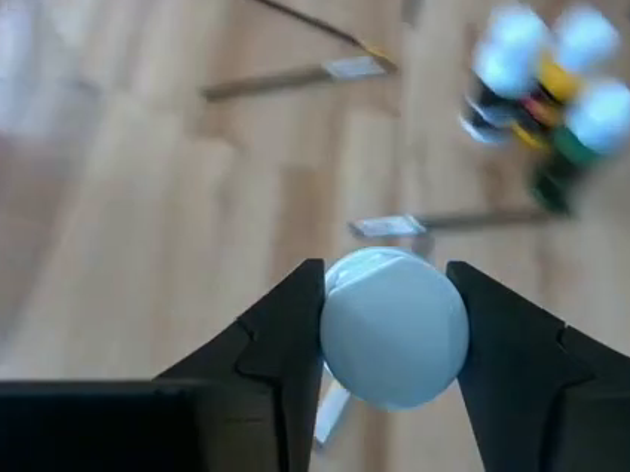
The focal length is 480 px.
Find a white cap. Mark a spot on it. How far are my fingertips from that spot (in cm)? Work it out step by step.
Where the fingertips would meet: at (388, 293), depth ≈ 11.0 cm
White cap: at (387, 294), depth ≈ 8.6 cm
Forward = object depth - fingertip depth = 8.6 - 11.0 = -2.4 cm
Right of the fingertips ≈ -0.2 cm
Down from the fingertips ≈ -0.4 cm
Distance = √(forward² + right² + down²) = √((-2.4)² + (-0.2)² + (-0.4)²) = 2.4 cm
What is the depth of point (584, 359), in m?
0.063
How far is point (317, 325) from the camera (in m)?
0.088
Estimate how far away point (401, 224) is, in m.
0.331
